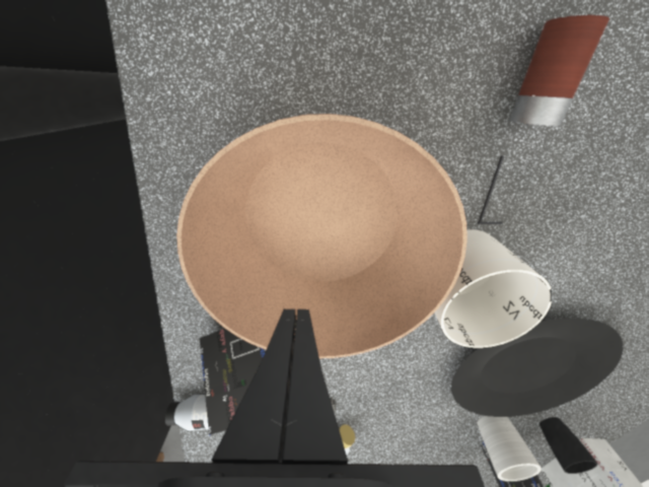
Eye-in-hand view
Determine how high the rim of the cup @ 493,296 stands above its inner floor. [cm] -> 6.9
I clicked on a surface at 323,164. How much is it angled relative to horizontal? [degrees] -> 0
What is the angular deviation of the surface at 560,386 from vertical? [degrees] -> 72
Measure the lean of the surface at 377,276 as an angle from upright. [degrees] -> 29
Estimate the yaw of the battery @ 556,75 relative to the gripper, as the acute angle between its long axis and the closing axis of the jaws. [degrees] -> 89
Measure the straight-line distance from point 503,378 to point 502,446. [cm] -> 11.5
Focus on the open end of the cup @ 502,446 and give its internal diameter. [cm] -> 5.3
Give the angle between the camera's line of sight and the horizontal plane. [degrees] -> 59
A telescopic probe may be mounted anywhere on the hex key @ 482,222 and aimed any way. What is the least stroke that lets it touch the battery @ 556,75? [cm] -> 2.8
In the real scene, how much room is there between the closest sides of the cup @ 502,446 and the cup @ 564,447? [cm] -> 5.2
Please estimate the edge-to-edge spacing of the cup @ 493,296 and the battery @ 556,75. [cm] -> 9.9
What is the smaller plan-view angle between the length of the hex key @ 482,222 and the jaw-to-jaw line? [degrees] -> 89
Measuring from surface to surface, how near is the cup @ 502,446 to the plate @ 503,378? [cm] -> 1.6
